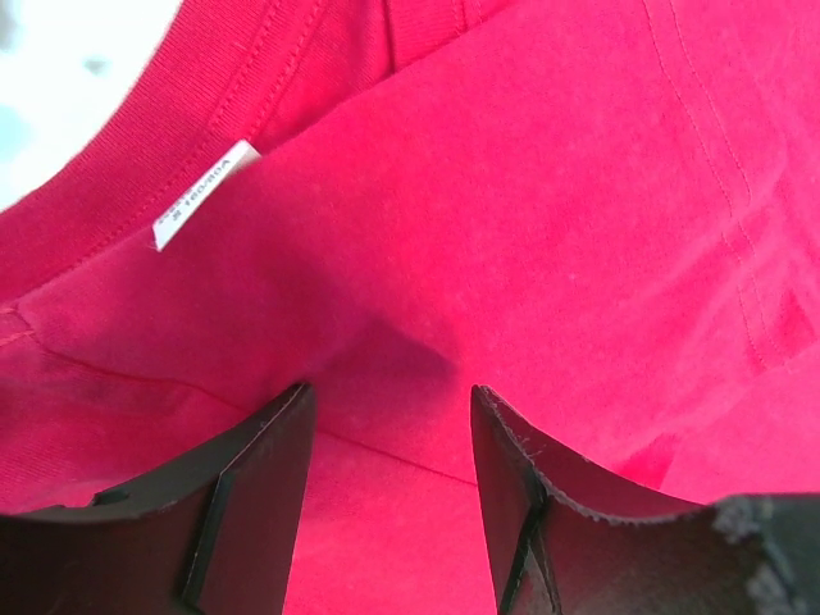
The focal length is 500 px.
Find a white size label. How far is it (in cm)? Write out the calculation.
Location: (240, 154)
Endpoints: (155, 238), (250, 146)
Span in the image = sqrt((250 - 155)^2 + (238 - 146)^2) = 132 px
True span ≈ 3.2 cm
Depth = focal length * true span / span in the image = 500 * 3.2 / 132 = 12.1 cm
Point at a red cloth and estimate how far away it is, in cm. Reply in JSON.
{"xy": [545, 201], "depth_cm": 15.0}
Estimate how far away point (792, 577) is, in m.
0.03
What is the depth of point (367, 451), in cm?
16.0
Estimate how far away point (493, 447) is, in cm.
10.6
